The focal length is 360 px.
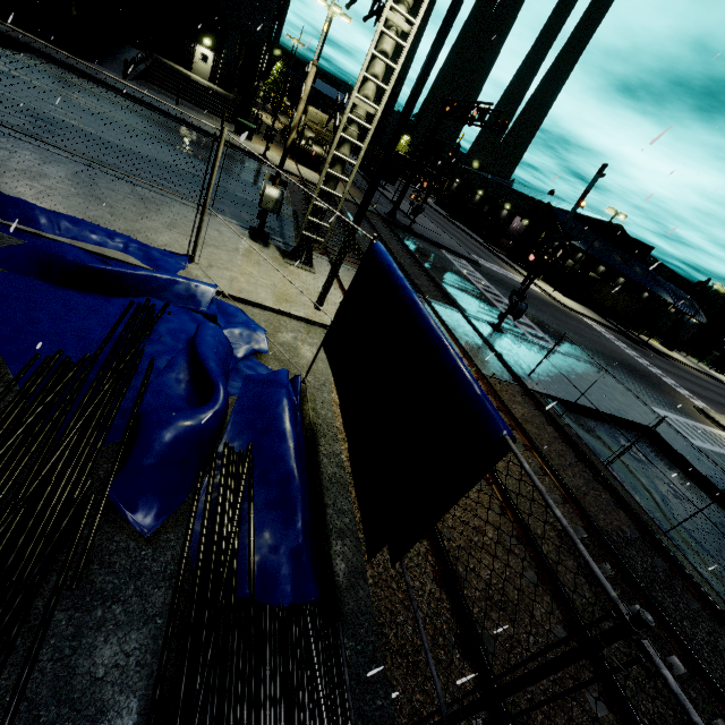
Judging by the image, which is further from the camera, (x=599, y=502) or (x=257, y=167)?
(x=257, y=167)

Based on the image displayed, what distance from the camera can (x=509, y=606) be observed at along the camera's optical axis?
5.18 metres

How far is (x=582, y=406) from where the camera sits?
14125 mm

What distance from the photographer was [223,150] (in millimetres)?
22328

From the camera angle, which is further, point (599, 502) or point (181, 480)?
point (599, 502)

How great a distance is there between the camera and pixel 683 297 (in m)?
67.6

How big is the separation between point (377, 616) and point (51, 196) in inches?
424

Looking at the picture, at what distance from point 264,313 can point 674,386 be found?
3533 cm

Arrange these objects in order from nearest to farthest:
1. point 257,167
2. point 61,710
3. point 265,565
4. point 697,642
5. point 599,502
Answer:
point 61,710
point 265,565
point 697,642
point 599,502
point 257,167

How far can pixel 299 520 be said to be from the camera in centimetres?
463

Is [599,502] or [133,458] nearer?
[133,458]

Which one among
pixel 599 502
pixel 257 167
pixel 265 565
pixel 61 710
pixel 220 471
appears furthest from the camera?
pixel 257 167

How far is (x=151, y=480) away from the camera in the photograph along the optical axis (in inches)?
163

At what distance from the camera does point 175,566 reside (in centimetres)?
385

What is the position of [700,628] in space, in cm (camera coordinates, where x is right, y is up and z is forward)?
(628, -493, 673)

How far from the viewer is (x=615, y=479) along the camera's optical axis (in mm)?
10344

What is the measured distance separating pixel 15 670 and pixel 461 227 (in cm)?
6234

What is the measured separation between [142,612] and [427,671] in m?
3.08

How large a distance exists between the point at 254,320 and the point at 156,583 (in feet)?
18.8

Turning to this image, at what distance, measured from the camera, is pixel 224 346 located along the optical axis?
6.53m

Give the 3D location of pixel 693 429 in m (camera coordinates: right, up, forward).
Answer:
(18.91, -3.85, 20.69)

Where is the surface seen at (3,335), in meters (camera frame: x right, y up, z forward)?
(-4.96, 0.37, 5.02)

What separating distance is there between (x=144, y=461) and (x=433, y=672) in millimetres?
3570
